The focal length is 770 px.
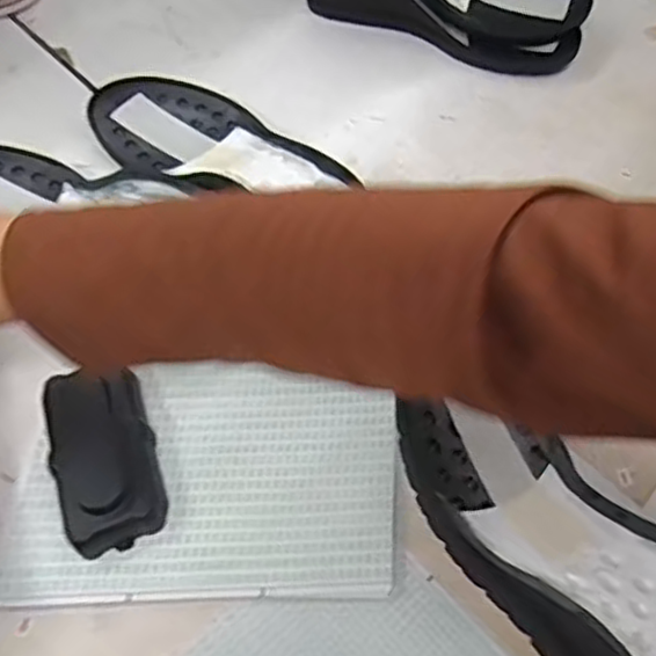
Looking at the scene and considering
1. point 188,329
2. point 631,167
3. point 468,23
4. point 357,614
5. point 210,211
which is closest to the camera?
point 210,211

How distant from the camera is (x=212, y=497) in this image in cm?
46.1

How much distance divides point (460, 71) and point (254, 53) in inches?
6.78

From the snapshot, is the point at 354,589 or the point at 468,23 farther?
the point at 468,23

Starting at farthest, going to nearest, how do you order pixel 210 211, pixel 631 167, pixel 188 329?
pixel 631 167, pixel 188 329, pixel 210 211

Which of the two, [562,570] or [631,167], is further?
[631,167]

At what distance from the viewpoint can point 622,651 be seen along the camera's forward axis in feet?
0.977

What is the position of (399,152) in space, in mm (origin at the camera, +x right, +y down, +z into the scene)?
(57, -138, 593)

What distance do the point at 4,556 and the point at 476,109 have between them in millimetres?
437

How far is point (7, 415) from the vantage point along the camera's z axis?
51.9cm

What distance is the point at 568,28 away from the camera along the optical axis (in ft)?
1.981

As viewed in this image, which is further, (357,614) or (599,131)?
(599,131)

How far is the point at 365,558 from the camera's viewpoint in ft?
1.413

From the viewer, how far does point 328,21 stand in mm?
671

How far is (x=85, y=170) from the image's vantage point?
61.4 cm

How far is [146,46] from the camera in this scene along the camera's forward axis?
2.220 feet

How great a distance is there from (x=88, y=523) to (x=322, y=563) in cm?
12.2

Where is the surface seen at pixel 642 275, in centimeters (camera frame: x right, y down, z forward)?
(10.4, -1.7, 24.2)

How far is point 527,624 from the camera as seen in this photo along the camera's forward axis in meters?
0.332

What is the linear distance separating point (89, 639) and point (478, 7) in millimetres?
523

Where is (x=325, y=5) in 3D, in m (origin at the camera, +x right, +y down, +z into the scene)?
(-0.001, -0.282, 0.663)

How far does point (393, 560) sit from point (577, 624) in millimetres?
134

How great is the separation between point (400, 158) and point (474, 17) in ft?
0.478
